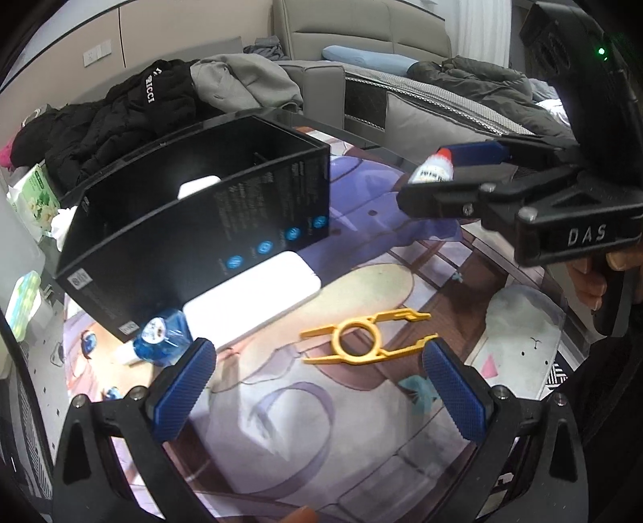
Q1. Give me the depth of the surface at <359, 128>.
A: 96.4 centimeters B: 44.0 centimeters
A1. A

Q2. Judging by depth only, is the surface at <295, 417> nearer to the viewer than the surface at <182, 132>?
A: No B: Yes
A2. B

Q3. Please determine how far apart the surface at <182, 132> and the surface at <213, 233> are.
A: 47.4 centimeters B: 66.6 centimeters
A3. A

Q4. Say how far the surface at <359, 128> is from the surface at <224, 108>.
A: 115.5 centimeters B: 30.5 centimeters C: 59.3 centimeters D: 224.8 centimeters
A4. C

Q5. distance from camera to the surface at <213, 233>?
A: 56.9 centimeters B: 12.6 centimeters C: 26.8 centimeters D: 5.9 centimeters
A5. B

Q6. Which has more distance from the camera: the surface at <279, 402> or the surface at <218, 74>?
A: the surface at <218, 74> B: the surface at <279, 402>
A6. A

